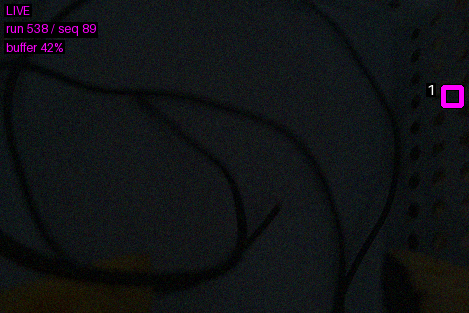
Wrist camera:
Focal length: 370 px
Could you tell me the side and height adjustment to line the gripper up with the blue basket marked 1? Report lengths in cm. 9.0 cm right, 1.1 cm up
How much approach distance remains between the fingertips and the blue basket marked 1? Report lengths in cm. Approximately 10.0 cm
